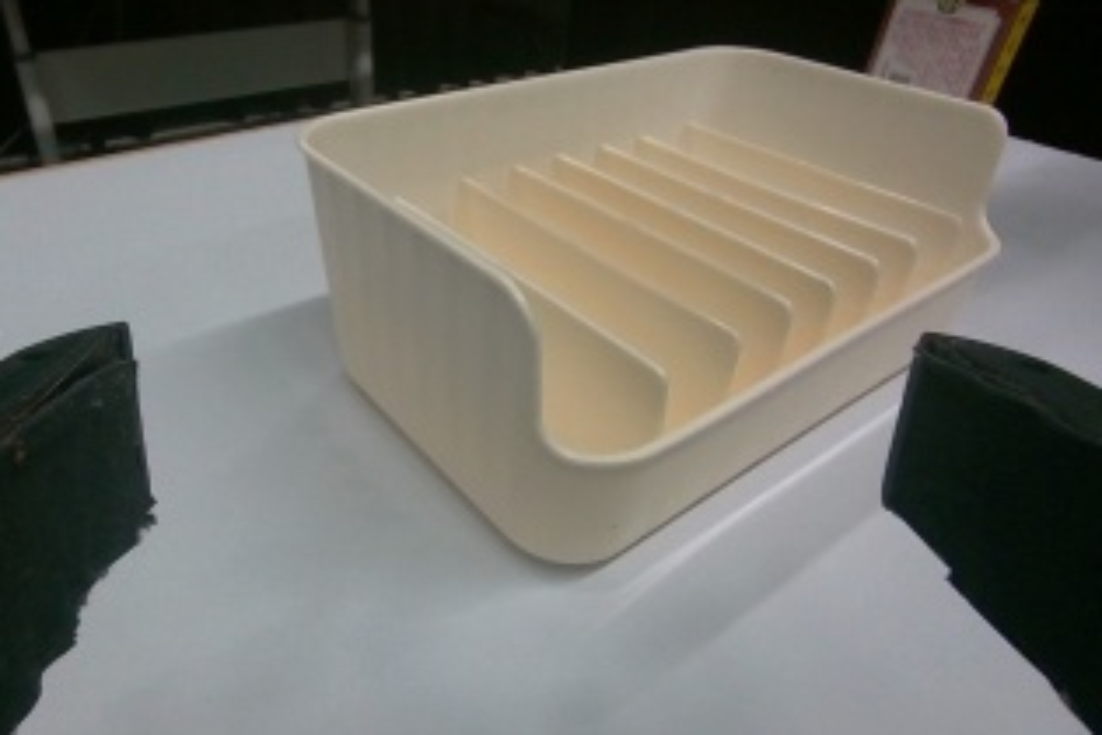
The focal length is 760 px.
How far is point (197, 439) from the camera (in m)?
0.257
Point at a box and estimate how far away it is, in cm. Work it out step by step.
Pixel: (960, 26)
Edge pixels: (889, 11), (1018, 45)
Span in pixels = √((1018 - 889)² + (45 - 11)²) = 133 px
Actual span ≈ 6.2 cm
Depth = focal length · actual span / span in pixels = 760 · 6.2 / 133 = 35.4 cm
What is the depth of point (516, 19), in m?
1.967
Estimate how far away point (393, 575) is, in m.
0.213
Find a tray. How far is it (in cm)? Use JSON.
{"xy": [439, 292], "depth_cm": 19.4}
